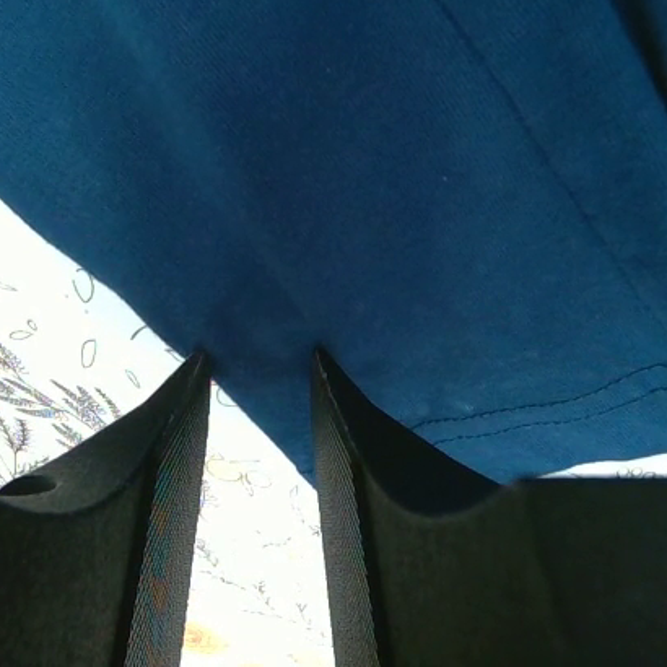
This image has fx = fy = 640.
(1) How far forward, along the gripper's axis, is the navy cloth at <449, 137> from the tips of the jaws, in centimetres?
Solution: That'd be 1 cm.
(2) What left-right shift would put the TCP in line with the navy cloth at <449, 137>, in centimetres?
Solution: That's 3 cm to the right.
